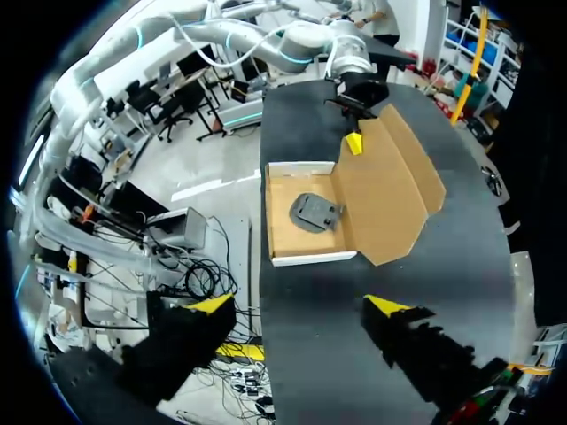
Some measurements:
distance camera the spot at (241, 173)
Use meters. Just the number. 1.43
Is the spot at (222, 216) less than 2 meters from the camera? Yes.
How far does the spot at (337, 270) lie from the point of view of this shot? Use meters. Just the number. 0.33
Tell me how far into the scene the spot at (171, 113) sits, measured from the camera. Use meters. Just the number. 1.76
